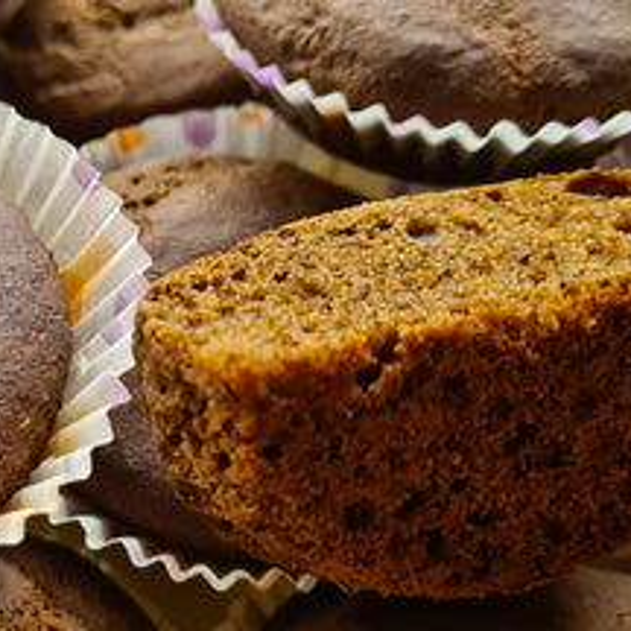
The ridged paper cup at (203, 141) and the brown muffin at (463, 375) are 7.8 cm apart.
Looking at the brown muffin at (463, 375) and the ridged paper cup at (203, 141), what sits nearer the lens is the brown muffin.
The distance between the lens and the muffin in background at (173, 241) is 20.7 cm.
